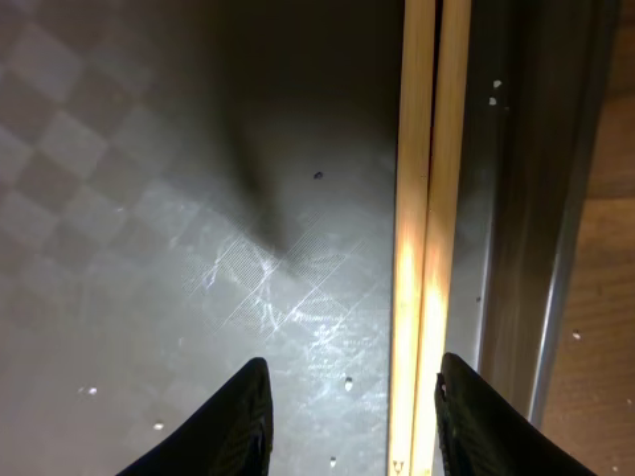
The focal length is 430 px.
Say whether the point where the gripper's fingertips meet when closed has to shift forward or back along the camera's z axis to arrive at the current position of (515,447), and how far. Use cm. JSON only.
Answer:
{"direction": "back", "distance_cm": 3.9}

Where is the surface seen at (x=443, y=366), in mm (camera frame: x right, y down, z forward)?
(26, 26, 86)

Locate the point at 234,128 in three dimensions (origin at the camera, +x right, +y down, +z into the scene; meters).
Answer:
(-0.019, -0.026, 0.102)

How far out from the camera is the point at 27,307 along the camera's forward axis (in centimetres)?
12.3

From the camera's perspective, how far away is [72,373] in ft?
0.435

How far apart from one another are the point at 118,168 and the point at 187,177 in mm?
16

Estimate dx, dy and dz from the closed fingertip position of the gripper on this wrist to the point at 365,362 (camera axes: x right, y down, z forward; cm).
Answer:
(0.8, 0.4, 3.5)

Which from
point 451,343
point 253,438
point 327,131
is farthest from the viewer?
point 451,343

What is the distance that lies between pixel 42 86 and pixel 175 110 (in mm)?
29

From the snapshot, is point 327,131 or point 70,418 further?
point 70,418

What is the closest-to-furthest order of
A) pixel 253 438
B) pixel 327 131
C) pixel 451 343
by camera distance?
pixel 253 438 → pixel 327 131 → pixel 451 343

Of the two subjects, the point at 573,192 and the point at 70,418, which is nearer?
the point at 573,192

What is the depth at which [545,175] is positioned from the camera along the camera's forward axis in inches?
4.06

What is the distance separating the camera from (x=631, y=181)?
10.6 cm

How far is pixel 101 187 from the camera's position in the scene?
10.9cm

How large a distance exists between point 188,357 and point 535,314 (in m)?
0.101

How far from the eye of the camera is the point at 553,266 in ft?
0.368

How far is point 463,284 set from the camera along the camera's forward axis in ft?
0.385

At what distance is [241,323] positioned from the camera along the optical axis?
0.125 m

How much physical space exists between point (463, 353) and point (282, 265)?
0.062m

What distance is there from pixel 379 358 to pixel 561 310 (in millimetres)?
56

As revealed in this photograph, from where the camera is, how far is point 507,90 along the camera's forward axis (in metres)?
0.096

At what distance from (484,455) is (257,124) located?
0.081 meters

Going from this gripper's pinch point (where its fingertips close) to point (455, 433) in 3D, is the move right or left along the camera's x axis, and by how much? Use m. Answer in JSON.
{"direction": "right", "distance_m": 0.019}

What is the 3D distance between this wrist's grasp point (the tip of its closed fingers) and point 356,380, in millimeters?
40

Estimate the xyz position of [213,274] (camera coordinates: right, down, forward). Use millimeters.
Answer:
(-28, 10, 118)
